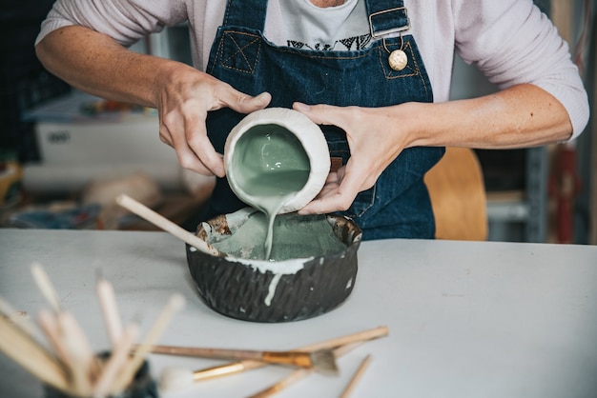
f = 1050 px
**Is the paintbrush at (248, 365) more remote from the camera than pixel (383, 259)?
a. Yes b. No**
b

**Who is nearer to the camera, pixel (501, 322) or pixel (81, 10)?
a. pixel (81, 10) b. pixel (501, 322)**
b

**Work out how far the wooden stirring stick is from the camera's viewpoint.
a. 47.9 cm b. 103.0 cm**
b

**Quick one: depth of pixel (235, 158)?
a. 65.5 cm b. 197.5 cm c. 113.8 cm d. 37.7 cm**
c

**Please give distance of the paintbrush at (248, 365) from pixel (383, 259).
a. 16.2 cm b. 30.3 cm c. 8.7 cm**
b

